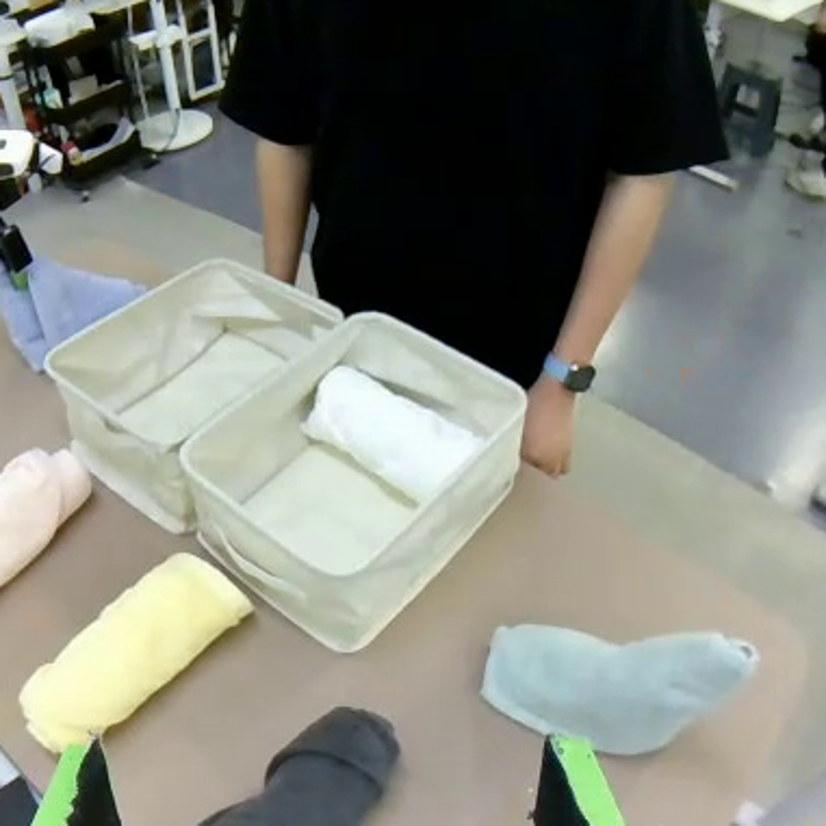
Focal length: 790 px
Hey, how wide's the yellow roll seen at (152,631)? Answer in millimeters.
81mm

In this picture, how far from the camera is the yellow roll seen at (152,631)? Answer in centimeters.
67.7cm

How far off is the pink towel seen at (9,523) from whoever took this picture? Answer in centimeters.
76.1cm

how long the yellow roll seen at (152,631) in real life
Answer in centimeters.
22.4cm

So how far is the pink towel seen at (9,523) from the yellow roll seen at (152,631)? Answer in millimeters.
215mm

